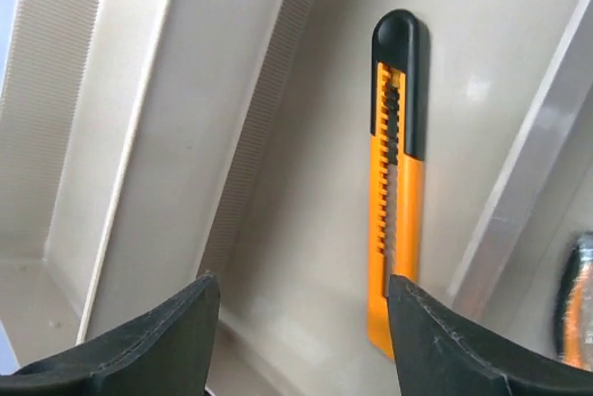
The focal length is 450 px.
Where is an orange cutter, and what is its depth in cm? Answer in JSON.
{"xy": [400, 39], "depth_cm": 20.2}
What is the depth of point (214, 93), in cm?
16.0
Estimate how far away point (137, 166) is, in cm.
15.1
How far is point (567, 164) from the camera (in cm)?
28.6
